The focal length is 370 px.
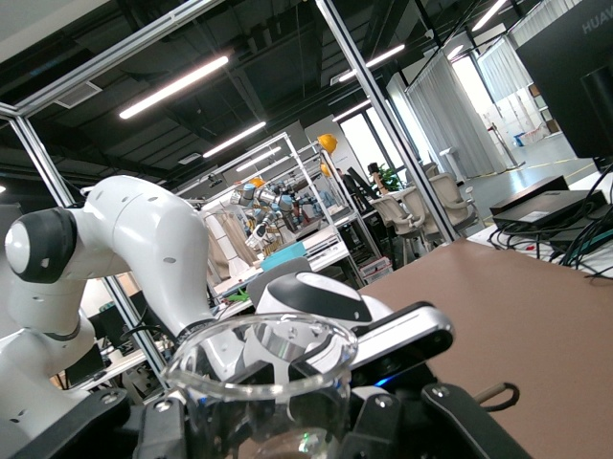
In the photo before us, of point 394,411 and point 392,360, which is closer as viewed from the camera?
point 394,411

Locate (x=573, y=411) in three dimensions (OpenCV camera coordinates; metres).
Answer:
(0.302, 0.207, 0.419)

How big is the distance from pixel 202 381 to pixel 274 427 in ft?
0.081

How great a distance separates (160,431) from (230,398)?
0.020m

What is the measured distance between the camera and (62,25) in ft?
7.538

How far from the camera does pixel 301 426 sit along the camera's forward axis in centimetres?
10.6

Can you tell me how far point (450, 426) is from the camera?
0.093 meters

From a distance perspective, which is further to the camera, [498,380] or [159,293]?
[498,380]

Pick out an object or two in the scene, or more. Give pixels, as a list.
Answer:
- glass (261,377)

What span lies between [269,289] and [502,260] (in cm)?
69.4

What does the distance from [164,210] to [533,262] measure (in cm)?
77.8

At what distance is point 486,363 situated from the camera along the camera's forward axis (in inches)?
22.79

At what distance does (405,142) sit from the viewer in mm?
1269

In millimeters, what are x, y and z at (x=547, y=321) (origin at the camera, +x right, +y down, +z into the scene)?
(389, 148, 599)

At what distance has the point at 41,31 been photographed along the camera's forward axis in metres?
2.258

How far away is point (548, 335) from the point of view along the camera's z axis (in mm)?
566

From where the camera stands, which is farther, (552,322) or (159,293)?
(552,322)

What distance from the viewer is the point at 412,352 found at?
0.245 meters
